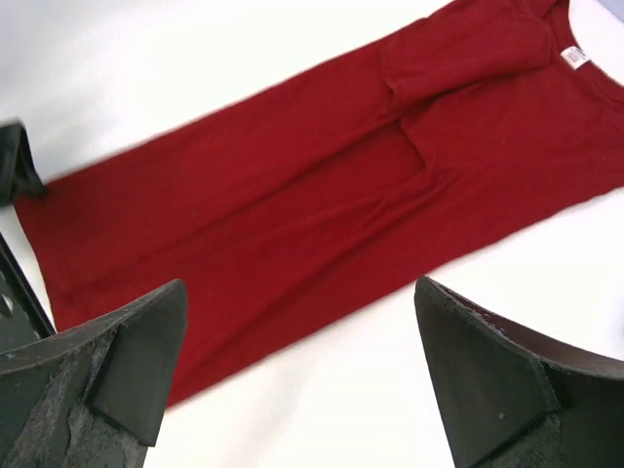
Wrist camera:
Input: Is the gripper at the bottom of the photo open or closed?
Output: Open
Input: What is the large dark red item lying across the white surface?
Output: A piece of clothing
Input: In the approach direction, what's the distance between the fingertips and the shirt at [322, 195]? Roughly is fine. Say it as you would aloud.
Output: One hundred ninety-nine millimetres
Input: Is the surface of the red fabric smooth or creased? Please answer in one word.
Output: Creased
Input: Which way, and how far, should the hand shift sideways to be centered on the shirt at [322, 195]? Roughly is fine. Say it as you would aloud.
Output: Fifteen millimetres to the right
